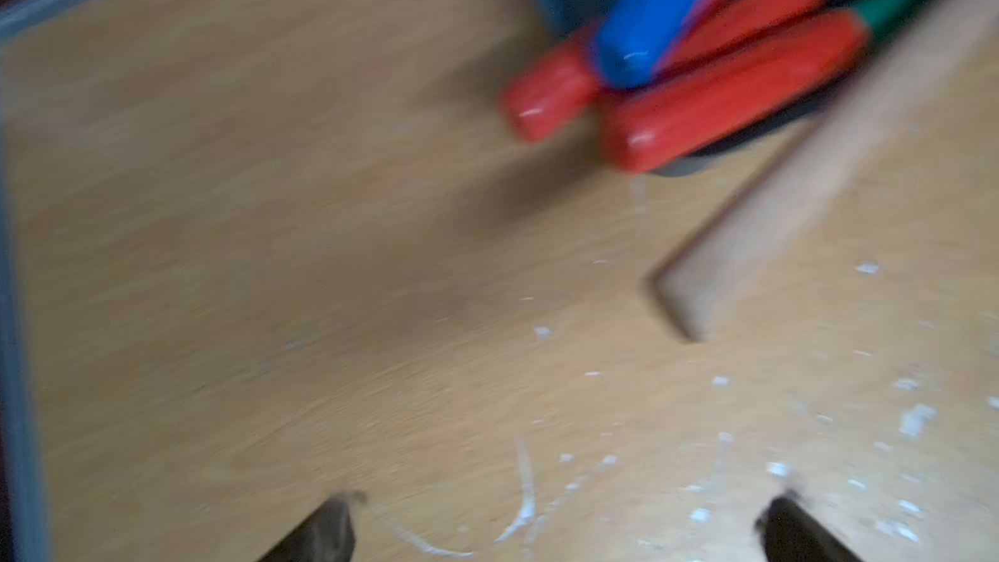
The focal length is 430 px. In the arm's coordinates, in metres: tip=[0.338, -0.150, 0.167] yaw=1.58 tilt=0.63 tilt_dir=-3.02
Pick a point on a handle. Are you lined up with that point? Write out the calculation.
Handle: pixel (721, 260)
Spot straight below the gripper: (565, 411)
Offset right in the picture ≈ 0.054 m
Offset up in the picture ≈ 0.060 m
Picture right, in the arm's axes = (cos(yaw), sin(yaw)) = (cos(1.58), sin(1.58)) = (-0.009, 1.000)
Picture up, in the arm's axes = (-sin(yaw), cos(yaw)) = (-1.000, -0.009)
Move = offset right · picture right + offset up · picture up = 0.054 · (-0.009, 1.000) + 0.060 · (-1.000, -0.009) = (-0.060, 0.053) m
Target = tip + move = (0.338, -0.150) + (-0.060, 0.053) = (0.278, -0.097) m
Distance to move = √((-0.060)² + 0.053²) = 0.080 m
Lined up (within 0.02 m)? 0.080 ≥ 0.02, so no
